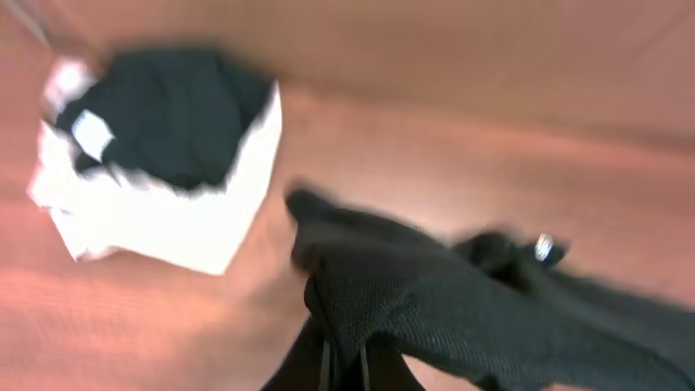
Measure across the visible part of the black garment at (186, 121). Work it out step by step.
Real size ≈ 19.0 cm
Edge pixels: (103, 76), (236, 148)
Size in the image = √((236 − 103)² + (148 − 76)²) = 151 px
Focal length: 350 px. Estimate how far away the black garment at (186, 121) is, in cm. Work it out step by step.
Distance from the camera = focal length × real size ÷ size in the image = 350 × 19.0 ÷ 151 = 44.0 cm
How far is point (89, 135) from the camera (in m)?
0.397
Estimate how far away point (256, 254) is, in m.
0.526
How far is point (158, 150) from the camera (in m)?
0.402
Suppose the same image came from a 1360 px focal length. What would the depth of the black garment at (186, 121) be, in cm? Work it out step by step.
Distance from the camera = focal length × real size ÷ size in the image = 1360 × 19.0 ÷ 151 = 171.1 cm
